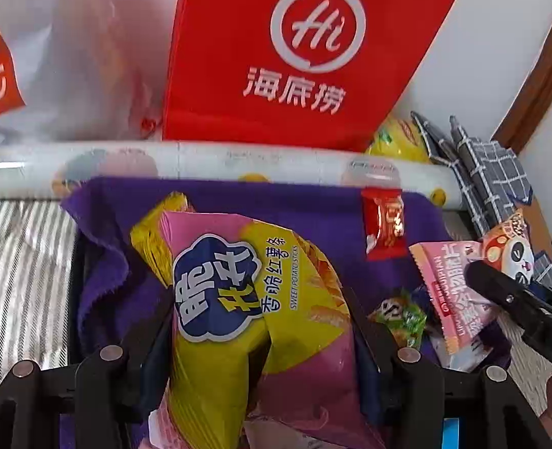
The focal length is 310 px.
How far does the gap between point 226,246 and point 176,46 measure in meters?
0.191

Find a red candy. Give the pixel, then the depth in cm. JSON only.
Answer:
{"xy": [382, 223], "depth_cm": 28.0}

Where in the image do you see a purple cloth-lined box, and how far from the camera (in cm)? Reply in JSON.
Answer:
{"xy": [305, 208], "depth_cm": 27.3}

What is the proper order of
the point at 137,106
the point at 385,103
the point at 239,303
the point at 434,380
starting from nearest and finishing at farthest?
the point at 434,380, the point at 239,303, the point at 137,106, the point at 385,103

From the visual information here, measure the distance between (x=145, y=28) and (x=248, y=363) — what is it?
1.131 ft

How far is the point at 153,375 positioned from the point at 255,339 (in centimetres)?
3.0

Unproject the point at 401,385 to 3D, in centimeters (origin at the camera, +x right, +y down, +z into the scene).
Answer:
(3.3, 4.2, 6.9)

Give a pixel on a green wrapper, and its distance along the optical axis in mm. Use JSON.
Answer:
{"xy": [402, 315], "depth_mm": 187}

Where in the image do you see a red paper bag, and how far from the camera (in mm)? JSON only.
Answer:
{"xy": [305, 34], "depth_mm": 222}

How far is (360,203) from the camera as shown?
0.290m

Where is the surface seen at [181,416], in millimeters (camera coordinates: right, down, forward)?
(-29, 61, 82)

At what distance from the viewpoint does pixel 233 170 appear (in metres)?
0.240

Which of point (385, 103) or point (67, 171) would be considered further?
point (385, 103)

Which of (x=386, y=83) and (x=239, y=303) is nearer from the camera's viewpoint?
(x=239, y=303)

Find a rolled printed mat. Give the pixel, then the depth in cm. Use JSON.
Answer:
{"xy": [178, 167], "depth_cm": 22.2}

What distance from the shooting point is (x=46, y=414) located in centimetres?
5.3

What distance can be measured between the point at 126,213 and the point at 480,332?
1.049 ft

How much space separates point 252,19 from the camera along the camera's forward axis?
8.03 inches

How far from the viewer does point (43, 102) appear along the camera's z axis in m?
0.167

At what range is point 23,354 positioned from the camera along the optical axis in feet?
0.437

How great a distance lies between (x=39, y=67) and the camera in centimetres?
14.6

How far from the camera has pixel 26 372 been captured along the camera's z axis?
0.056 meters
